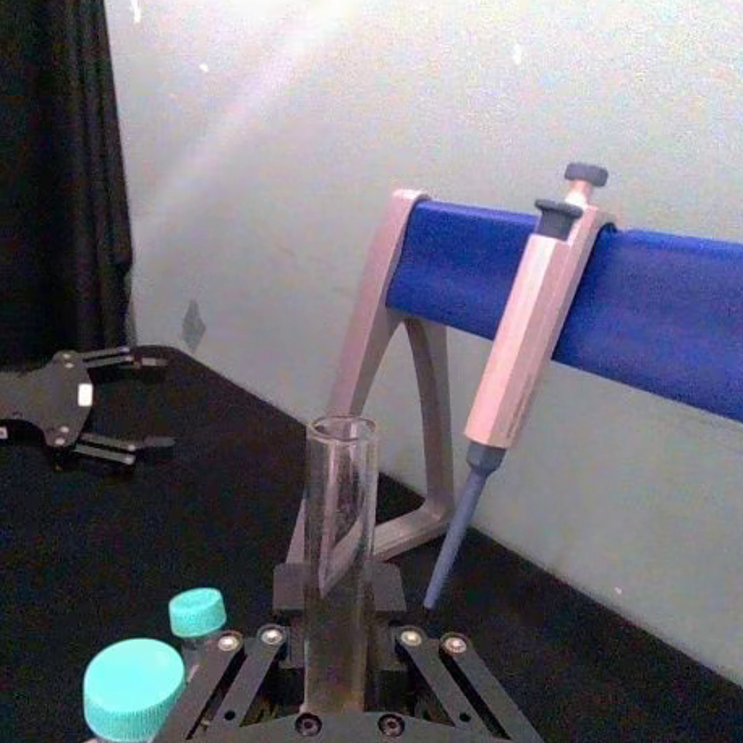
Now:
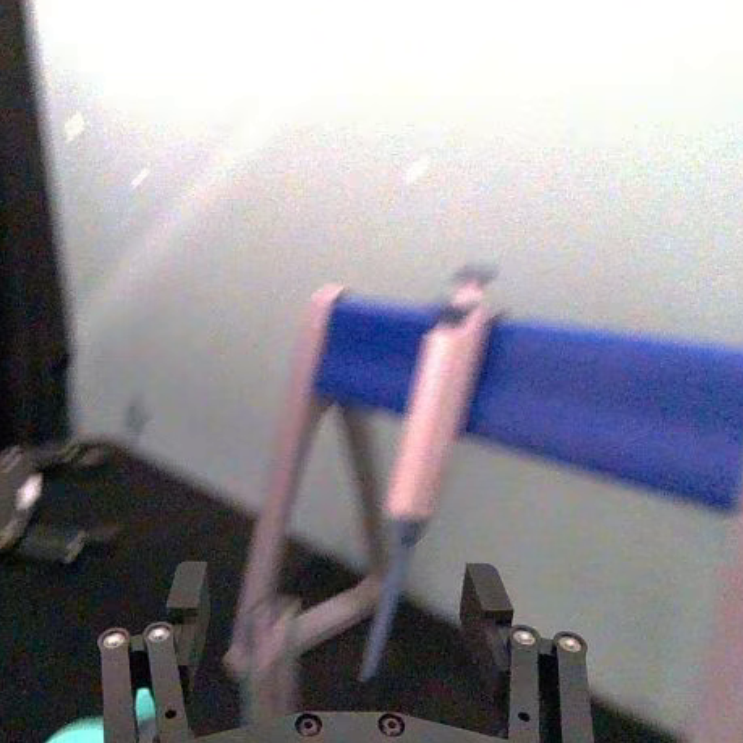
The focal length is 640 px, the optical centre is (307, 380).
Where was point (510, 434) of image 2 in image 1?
[610, 362]
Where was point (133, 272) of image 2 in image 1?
[195, 172]
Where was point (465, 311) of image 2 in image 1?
[572, 217]
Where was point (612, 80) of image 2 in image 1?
out of view
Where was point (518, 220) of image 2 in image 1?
[634, 115]
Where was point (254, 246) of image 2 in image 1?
[325, 145]
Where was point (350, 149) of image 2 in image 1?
[439, 31]
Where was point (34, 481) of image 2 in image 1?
[95, 379]
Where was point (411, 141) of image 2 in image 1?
[513, 19]
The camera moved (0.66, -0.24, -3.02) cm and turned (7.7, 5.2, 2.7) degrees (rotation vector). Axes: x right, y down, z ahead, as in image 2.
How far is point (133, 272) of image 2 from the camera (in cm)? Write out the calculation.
Match in image 1: (195, 172)
Lens distortion: small
Corrected for the turn = (195, 172) rotated by (-7.7, -5.2, -2.7) degrees = (131, 267)
Parallax in y = 267 − 272 = -5 px, too small to triangulate
Depth ≈ 84.7 cm
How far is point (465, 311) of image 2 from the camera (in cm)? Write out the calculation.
Match in image 1: (572, 217)
Lens distortion: small
Corrected for the turn = (572, 217) rotated by (-7.7, -5.2, -2.7) degrees = (495, 300)
Parallax in x = 495 − 465 = 30 px
Pixels from centre = 495 − 307 = 188 px
Depth = (focal length × move right − pixels from centre × move ahead) / parallax = (640 × 0.66 − 188 × (-3.02)) / 30 = (422.4 − (-567.76)) / 30 = 990.16 / 30 = 33.0 cm
